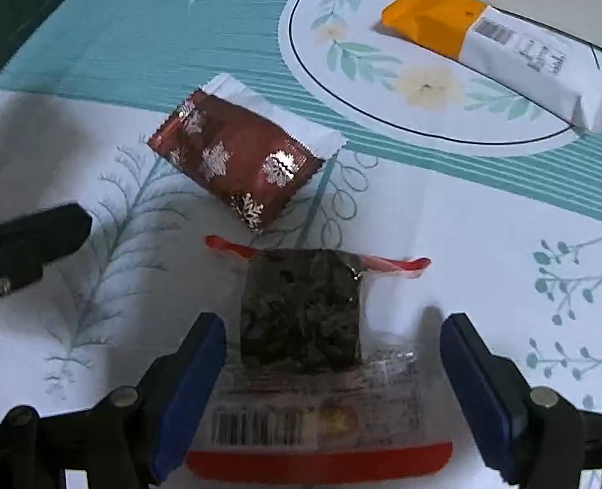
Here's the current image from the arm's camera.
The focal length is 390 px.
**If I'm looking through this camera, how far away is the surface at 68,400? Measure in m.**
Around 0.129 metres

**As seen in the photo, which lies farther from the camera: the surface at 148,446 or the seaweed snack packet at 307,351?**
The seaweed snack packet at 307,351

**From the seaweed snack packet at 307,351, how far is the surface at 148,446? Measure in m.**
Around 0.063 metres

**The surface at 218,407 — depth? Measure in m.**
Around 0.121 metres

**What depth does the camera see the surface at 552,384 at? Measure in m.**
Around 0.107 metres

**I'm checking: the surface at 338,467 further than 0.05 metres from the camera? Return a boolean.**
True

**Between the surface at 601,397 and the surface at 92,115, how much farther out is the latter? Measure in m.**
Around 0.091 metres

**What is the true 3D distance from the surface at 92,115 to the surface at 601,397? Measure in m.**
Around 0.277 metres

